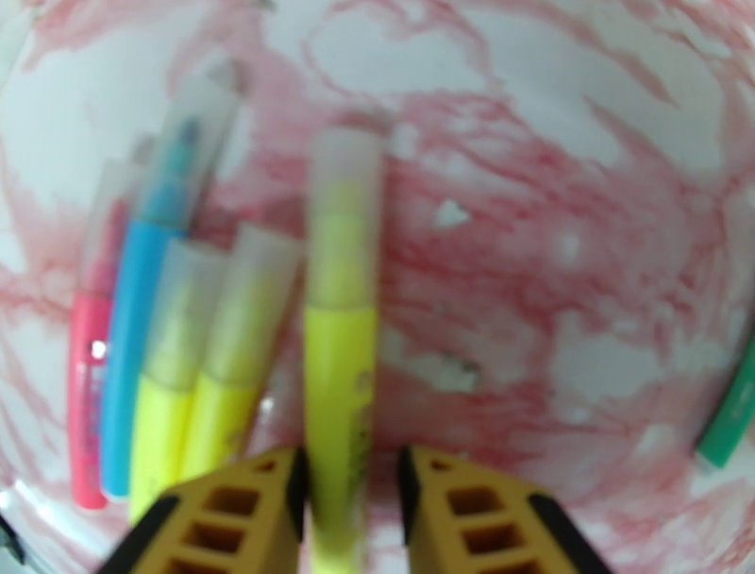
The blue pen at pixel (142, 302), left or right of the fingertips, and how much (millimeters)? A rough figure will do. left 55 mm
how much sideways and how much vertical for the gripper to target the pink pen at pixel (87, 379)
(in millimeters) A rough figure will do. left 81 mm and up 16 mm
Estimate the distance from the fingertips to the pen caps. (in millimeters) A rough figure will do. about 67 mm
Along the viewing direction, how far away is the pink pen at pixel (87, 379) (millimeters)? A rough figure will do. about 91 mm
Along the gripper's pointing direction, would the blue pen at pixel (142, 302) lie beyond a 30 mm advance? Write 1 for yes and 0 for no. 0
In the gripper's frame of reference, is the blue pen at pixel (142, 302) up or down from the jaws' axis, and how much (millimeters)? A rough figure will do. up 39 mm
